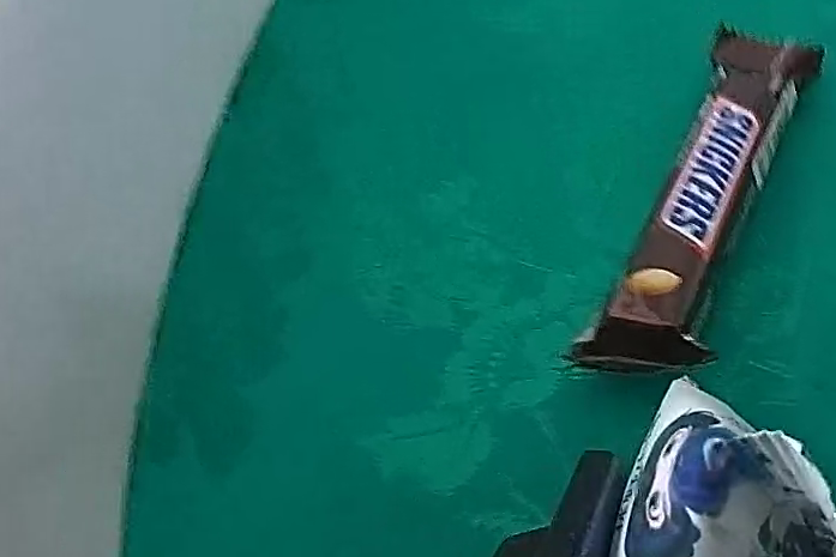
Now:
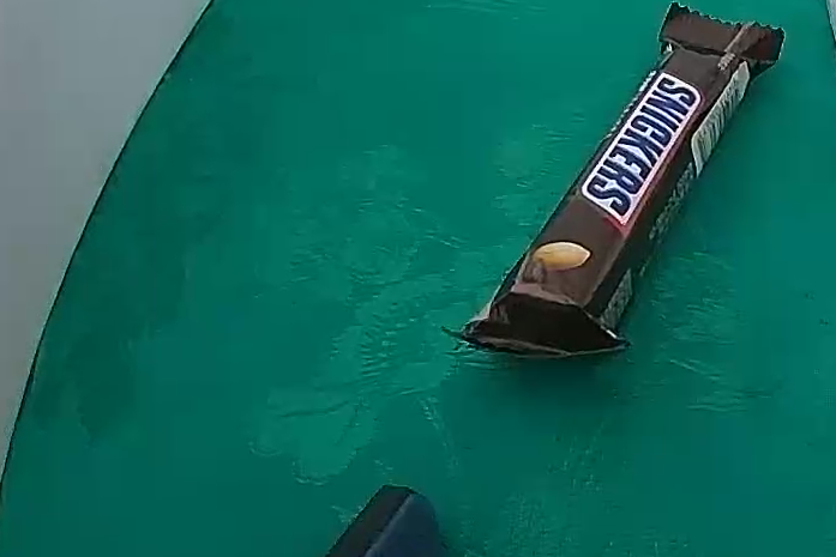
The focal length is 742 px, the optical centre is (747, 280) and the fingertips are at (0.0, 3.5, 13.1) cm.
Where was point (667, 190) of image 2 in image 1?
[735, 211]
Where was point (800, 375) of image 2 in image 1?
out of view
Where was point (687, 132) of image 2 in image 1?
[749, 156]
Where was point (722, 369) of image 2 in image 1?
[793, 367]
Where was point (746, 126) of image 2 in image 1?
[796, 139]
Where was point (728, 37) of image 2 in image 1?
[773, 56]
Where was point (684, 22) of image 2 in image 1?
[732, 45]
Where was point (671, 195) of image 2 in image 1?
[738, 214]
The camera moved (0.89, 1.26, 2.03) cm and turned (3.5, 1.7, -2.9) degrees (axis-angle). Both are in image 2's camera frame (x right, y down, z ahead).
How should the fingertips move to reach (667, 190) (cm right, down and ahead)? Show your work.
In image 1: (735, 211)
Lens distortion: small
Corrected for the turn = (735, 211) rotated by (-3.5, -1.7, 2.9) degrees = (715, 255)
Shift in y = 255 - 190 = 65 px
Pixels from centre = 255 - 280 = -25 px
Depth = (focal length * move down - pixels from centre * move ahead) / shift = (742 * 1.26 - (-25) * 2.03) / 65 = (934.92 - (-50.75)) / 65 = 985.67 / 65 = 15.2 cm
Right of the camera = (x - centre x) * depth / focal length = (667 - 747) * 15.2 / 742 = -1.6 cm
Down from the camera = (y - centre y) * depth / focal length = (190 - 280) * 15.2 / 742 = -1.8 cm
Offset = (right, down, depth) - fingertips = (-1.6, -1.8, 15.2) - (0.0, 3.5, 13.1) = (-1.6, -5.3, 2.1) cm
Between the fingers? no
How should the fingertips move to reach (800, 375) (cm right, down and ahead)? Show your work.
In image 1: out of view, so can't triangulate
Estimated depth: about 13.7 cm
Right of the camera = (x - centre x) * depth / focal length = (800 - 747) * 13.7 / 742 = 1.0 cm
Down from the camera = (y - centre y) * depth / focal length = (375 - 280) * 13.7 / 742 = 1.8 cm
Offset = (right, down, depth) - fingertips = (1.0, 1.8, 13.7) - (0.0, 3.5, 13.1) = (1.0, -1.7, 0.6) cm
Between the fingers? maybe
